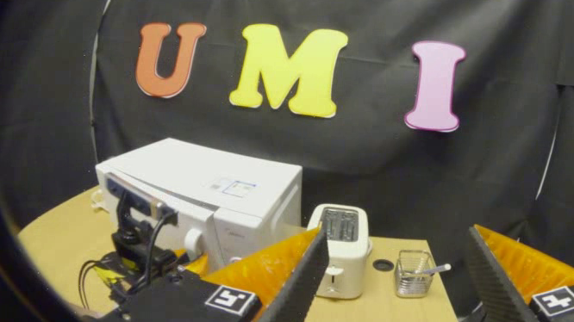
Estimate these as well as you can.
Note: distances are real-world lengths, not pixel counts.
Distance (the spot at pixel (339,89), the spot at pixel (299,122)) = 6.8 inches
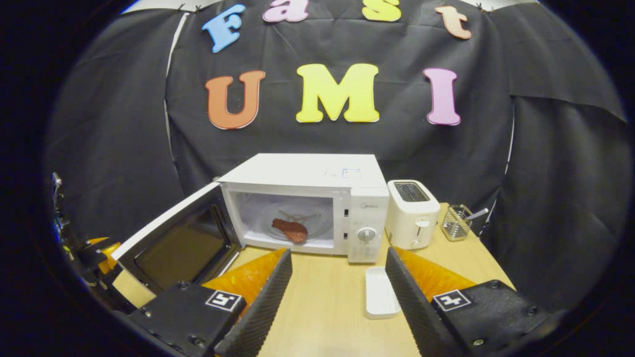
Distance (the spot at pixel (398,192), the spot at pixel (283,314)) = 19.5 inches
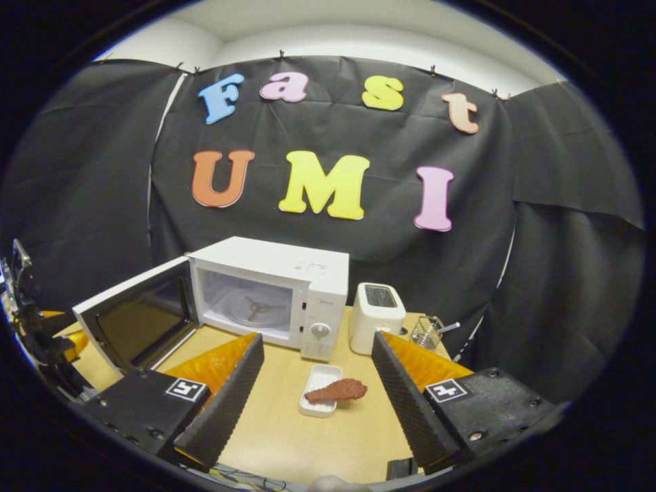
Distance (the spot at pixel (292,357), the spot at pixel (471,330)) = 38.3 inches
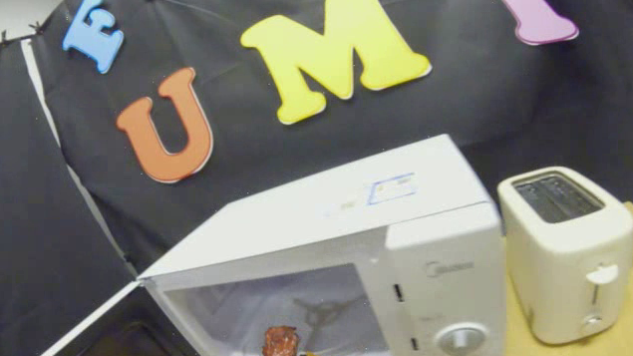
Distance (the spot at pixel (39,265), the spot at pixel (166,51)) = 30.9 inches
